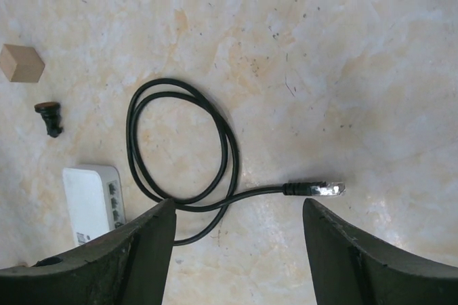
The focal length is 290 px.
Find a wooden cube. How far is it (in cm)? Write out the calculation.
Position in the image: (20, 64)
Endpoints: (19, 81), (23, 46)
Size in the image = √((23 − 19)² + (81 − 46)²) = 35 px
True size ≈ 4.1 cm
Depth = focal length × true size / size in the image = 290 × 4.1 / 35 = 34.0 cm
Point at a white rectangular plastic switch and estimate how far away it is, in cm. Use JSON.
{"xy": [92, 188], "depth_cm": 31.2}
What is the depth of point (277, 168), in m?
0.233
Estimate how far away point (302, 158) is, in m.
0.222
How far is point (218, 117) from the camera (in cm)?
24.0
